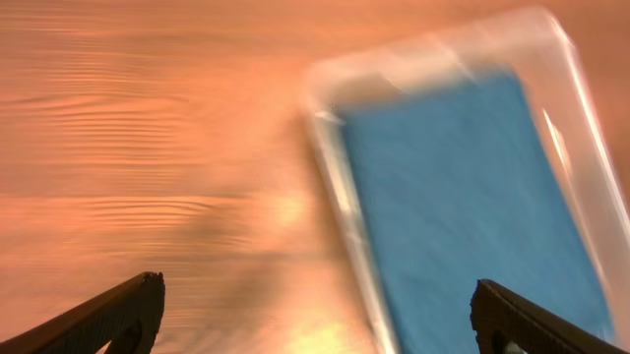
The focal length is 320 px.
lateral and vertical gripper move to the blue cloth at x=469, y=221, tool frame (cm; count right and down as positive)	+15.7, +11.2
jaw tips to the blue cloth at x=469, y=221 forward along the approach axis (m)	0.203
